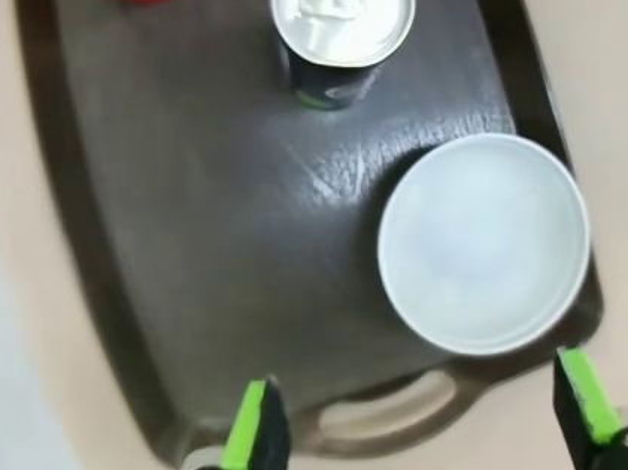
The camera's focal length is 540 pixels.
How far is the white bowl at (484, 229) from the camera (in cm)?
31.3
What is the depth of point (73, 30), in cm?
26.3
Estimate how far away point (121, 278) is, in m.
0.278
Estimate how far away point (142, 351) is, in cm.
28.3
